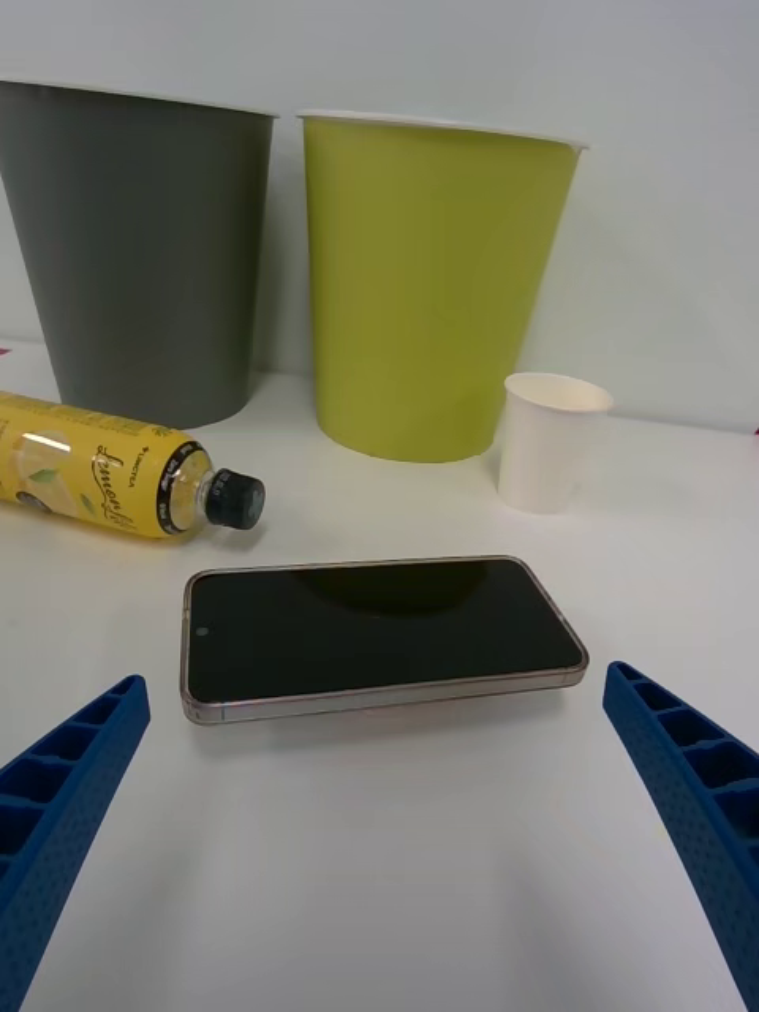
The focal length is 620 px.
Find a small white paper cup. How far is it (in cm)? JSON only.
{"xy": [551, 440], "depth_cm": 40.1}
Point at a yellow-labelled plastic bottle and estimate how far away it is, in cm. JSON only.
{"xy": [111, 468], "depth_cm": 32.9}
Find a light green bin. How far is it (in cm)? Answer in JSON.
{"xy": [430, 283], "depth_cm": 41.4}
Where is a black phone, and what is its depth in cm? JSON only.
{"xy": [380, 631], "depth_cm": 25.7}
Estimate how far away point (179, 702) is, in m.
0.263
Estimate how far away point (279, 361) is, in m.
0.641
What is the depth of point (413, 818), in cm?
22.8
